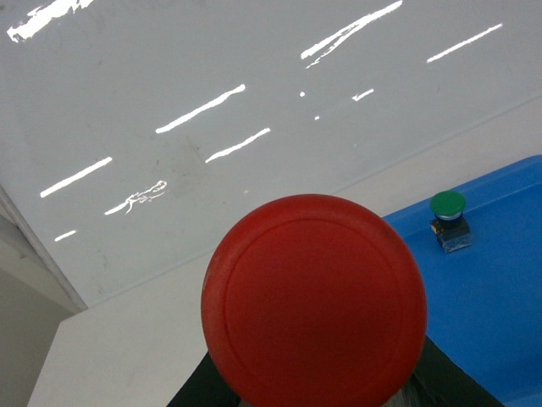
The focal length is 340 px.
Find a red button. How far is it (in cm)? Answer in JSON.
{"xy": [313, 298], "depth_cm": 6.2}
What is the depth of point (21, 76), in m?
0.566
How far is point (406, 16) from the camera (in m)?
0.538
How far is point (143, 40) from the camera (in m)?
0.550
